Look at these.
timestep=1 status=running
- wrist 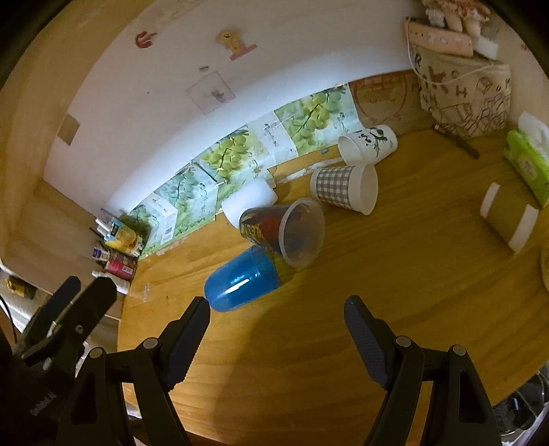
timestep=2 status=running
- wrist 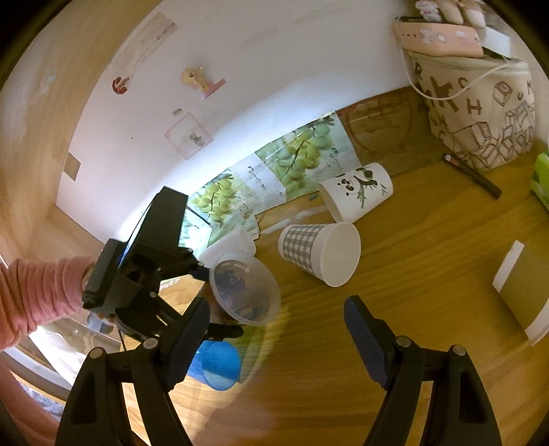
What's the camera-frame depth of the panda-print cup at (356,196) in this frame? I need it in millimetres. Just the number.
234
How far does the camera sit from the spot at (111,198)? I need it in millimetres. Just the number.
415
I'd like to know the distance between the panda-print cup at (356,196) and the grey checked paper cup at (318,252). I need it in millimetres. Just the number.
89
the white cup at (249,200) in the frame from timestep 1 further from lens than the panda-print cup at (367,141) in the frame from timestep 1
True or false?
true
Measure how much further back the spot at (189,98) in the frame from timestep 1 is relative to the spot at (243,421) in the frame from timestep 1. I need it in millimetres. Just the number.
74
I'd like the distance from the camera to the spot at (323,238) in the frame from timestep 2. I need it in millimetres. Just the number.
207
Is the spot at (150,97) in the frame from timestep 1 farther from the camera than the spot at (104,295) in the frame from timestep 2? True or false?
true
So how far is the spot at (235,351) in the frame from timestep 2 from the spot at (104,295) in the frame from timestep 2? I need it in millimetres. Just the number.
176
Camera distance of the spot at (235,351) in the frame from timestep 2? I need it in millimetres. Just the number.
241
